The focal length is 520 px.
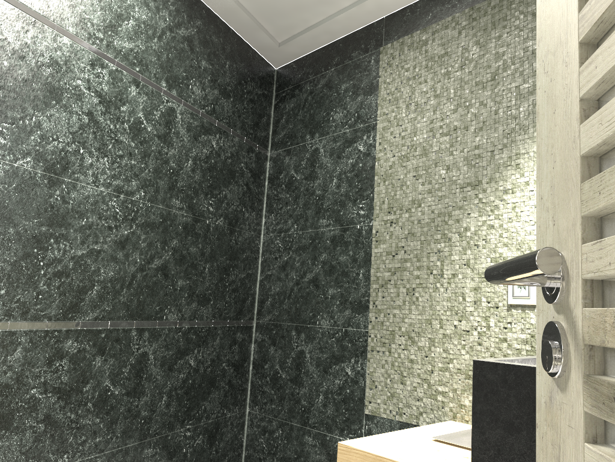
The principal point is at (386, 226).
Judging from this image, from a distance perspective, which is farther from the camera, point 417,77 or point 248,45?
point 248,45

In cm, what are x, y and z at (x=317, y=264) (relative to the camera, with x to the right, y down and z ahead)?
(-40, 21, 302)

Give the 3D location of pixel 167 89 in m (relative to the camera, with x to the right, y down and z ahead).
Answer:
(-1.08, -0.68, 2.61)

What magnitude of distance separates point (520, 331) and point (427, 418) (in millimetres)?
610

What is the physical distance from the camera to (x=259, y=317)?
334 centimetres

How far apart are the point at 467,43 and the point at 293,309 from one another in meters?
1.76

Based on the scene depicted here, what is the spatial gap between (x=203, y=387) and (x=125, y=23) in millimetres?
1865

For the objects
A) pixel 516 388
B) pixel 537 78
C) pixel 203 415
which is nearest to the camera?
pixel 537 78

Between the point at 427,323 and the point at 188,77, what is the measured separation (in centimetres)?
177

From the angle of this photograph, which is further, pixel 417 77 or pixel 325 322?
pixel 325 322

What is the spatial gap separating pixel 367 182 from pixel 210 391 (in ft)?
4.78

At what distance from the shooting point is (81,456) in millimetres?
2118

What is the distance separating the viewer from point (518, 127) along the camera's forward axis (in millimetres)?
2222

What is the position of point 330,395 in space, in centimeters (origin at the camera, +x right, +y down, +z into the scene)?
(-30, 89, 279)

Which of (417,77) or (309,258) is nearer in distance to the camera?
(417,77)

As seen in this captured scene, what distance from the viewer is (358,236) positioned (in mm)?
2818

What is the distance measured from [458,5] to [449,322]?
1524mm

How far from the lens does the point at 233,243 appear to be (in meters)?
3.14

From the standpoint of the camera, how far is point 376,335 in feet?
8.59

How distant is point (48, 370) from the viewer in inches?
77.9

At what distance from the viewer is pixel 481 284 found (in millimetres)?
2235

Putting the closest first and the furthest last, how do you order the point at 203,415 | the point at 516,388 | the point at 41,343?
the point at 516,388 < the point at 41,343 < the point at 203,415

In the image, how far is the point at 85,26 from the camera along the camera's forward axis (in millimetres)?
2142
